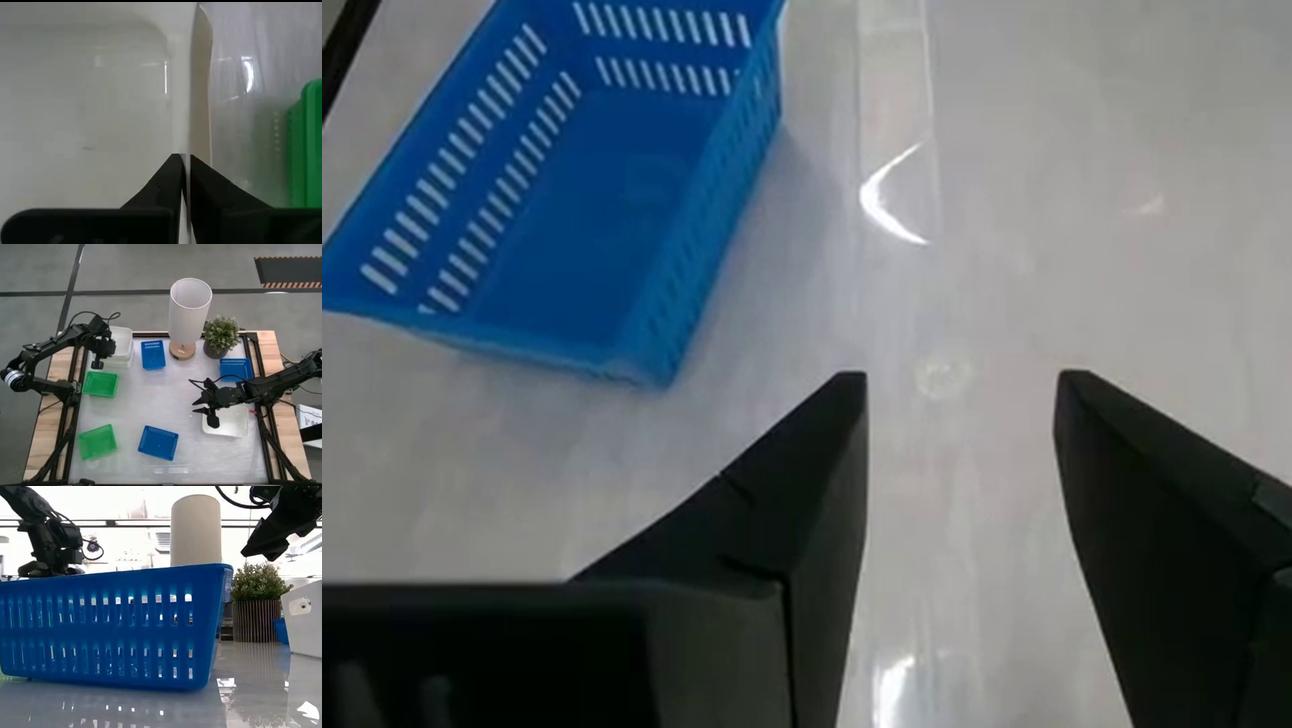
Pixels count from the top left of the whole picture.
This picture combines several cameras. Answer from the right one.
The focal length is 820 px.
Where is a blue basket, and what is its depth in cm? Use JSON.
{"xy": [551, 171], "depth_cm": 32.8}
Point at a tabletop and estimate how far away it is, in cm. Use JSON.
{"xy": [1238, 209], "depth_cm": 28.8}
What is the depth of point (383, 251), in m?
0.265
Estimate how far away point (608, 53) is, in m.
0.332
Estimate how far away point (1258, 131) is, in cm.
30.6
